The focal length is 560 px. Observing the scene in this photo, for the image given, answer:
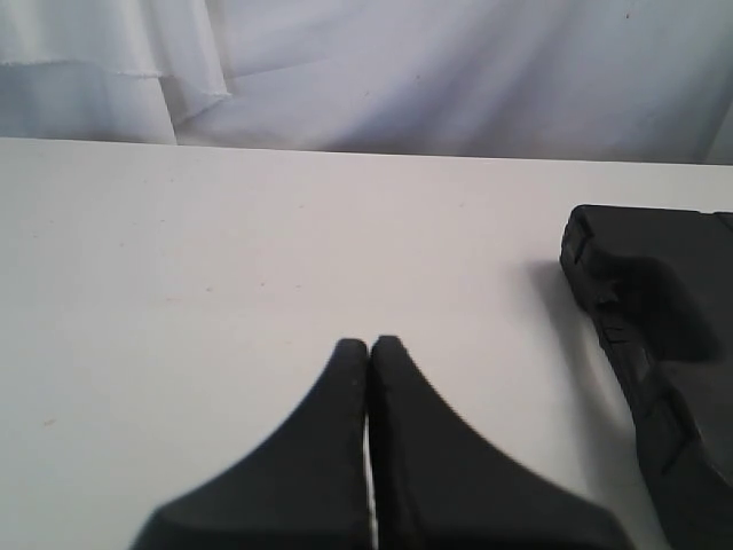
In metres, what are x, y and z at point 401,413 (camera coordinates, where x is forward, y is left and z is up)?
(0.084, -0.005, -0.024)

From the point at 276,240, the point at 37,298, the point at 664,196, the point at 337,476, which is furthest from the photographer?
the point at 664,196

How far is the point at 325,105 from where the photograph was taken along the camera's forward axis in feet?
2.687

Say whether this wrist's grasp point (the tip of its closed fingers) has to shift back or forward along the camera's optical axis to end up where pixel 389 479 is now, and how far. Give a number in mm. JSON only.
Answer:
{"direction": "back", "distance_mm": 45}

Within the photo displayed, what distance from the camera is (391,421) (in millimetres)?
83

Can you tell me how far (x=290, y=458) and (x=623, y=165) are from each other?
68.9 cm

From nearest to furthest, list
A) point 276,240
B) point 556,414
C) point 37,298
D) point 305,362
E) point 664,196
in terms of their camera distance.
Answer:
point 556,414, point 305,362, point 37,298, point 276,240, point 664,196

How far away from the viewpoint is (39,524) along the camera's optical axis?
0.934ft

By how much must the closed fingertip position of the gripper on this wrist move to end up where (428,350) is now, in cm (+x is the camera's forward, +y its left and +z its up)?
(27.5, -4.3, -3.8)

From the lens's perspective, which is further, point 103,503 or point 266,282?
point 266,282

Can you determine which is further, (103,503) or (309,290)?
(309,290)

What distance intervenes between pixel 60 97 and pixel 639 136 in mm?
833

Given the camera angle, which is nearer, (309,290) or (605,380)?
(605,380)

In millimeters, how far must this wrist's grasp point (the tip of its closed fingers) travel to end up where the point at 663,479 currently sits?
234

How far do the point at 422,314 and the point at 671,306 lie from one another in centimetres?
16.6

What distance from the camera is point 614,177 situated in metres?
0.642

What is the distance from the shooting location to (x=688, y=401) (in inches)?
10.90

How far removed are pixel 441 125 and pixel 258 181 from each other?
330 mm

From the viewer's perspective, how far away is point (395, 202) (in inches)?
22.99

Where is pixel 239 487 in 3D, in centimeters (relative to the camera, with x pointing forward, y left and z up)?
(6.2, 1.4, -2.6)

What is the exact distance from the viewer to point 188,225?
0.537 m

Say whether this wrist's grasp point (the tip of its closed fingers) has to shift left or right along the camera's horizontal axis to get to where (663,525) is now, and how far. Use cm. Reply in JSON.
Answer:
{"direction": "right", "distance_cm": 14.6}

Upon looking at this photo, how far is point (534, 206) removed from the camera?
0.578 meters

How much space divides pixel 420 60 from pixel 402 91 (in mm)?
49

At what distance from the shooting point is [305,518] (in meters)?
0.054

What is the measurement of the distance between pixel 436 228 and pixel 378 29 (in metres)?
0.359

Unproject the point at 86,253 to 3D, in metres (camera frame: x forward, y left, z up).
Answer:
(0.493, 0.241, -0.004)
